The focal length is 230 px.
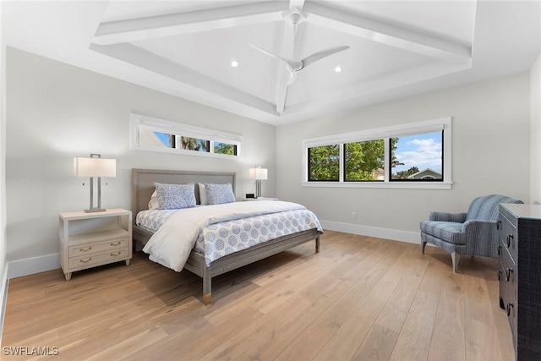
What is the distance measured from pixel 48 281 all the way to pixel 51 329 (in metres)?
1.08

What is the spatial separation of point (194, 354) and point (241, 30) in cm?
348

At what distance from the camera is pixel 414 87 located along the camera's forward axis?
3623 millimetres

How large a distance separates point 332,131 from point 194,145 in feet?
9.56

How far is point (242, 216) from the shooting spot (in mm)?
2600

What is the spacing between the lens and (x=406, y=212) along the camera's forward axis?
4.05m

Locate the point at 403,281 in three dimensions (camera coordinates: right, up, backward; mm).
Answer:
(1474, -1123, -2523)

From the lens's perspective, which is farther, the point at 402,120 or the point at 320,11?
the point at 402,120

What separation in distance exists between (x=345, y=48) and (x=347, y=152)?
2.76 m

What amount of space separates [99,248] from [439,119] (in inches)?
204

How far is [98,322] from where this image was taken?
1786 mm

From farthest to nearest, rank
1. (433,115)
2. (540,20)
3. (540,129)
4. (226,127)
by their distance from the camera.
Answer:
1. (226,127)
2. (433,115)
3. (540,129)
4. (540,20)

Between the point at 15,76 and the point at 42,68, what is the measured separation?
0.93 feet

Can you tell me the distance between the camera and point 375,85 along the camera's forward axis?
12.5 ft

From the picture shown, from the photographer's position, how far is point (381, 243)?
156 inches

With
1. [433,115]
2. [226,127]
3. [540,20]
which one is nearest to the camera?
[540,20]

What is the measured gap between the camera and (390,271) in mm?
2795

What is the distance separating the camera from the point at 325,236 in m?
4.50

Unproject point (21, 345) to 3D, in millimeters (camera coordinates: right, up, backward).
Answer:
(-1682, -1113, -1540)

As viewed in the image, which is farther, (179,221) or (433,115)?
(433,115)

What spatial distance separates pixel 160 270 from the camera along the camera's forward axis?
2.84 metres

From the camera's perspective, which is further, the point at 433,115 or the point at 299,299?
the point at 433,115

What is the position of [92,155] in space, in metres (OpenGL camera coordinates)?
(-2.32, 0.32, -2.97)
